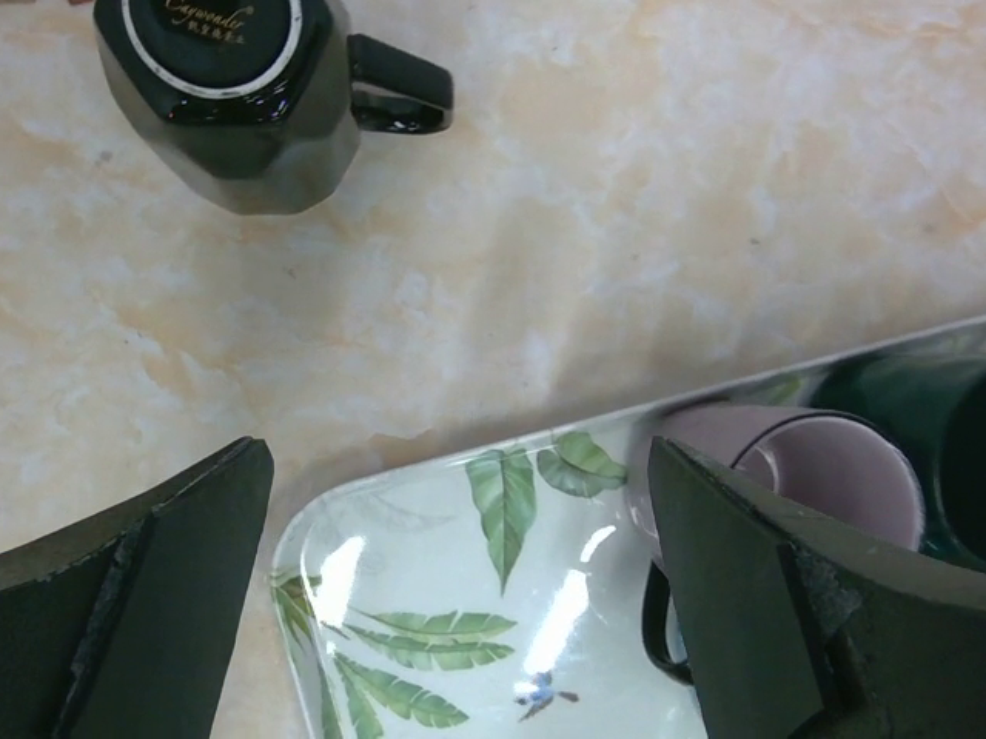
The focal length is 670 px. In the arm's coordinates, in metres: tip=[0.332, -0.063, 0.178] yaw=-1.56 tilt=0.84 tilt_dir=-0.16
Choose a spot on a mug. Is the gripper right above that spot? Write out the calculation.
Mug: at (248, 88)
Where the gripper would land: (392, 395)
Offset right in the picture ~ -0.050 m
Offset up in the picture ~ 0.095 m
Picture right, in the arm's axes = (cos(yaw), sin(yaw)) = (cos(-1.56), sin(-1.56)) = (0.011, -1.000)
Picture up, in the arm's axes = (-sin(yaw), cos(yaw)) = (1.000, 0.011)
Move = offset right * picture right + offset up * picture up = -0.050 * (0.011, -1.000) + 0.095 * (1.000, 0.011) = (0.094, 0.051) m
New position = tip + move = (0.332, -0.063) + (0.094, 0.051) = (0.426, -0.012) m
Length of the move = sqrt(0.094**2 + 0.051**2) = 0.107 m
Lined up (within 0.02 m)? 0.107 >= 0.02, so no
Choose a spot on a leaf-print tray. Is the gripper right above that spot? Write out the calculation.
Leaf-print tray: at (462, 562)
Where the gripper would land: (392, 395)
Offset right in the picture ~ 0.032 m
Offset up in the picture ~ -0.079 m
Picture right, in the arm's axes = (cos(yaw), sin(yaw)) = (cos(-1.56), sin(-1.56)) = (0.011, -1.000)
Picture up, in the arm's axes = (-sin(yaw), cos(yaw)) = (1.000, 0.011)
Move = offset right * picture right + offset up * picture up = 0.032 * (0.011, -1.000) + (-0.079) * (1.000, 0.011) = (-0.079, -0.033) m
New position = tip + move = (0.332, -0.063) + (-0.079, -0.033) = (0.253, -0.096) m
Length of the move = sqrt((-0.079)**2 + (-0.033)**2) = 0.086 m
Lined up (within 0.02 m)? 0.086 >= 0.02, so no
